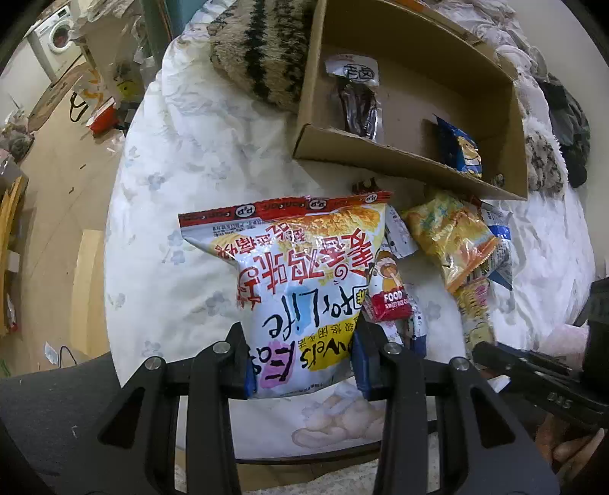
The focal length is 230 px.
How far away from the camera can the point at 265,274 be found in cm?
7.5

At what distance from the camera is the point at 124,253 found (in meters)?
0.176

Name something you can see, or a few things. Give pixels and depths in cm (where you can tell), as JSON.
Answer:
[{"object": "washing machine", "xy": [57, 36]}, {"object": "red-labelled stick pack", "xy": [388, 300], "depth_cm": 17.8}, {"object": "yellow bag", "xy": [452, 236], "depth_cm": 19.0}, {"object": "white flowered quilt", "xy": [178, 182], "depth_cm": 20.2}, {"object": "striped furry cushion", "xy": [263, 50], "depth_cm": 19.0}, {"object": "blue packet", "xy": [466, 150], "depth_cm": 22.1}]

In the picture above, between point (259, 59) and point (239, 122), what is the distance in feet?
0.258

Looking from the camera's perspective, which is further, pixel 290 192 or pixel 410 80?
pixel 410 80

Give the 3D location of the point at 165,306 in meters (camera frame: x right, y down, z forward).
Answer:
(-0.120, 0.053, 0.170)

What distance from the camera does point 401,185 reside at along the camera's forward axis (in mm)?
245

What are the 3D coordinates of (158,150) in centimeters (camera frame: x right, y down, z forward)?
(-16.5, -10.4, 20.9)

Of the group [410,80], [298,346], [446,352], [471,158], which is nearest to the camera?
[298,346]

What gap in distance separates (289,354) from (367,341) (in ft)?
0.098

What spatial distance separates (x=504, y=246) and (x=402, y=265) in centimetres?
12.4

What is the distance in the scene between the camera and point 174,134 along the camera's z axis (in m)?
0.216

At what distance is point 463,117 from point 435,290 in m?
0.275

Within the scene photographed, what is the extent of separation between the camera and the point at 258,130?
0.766ft

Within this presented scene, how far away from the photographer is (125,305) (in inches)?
6.39

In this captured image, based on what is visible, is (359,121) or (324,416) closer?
(324,416)

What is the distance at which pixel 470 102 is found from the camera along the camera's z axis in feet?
0.855

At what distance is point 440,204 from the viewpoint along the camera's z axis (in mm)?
201
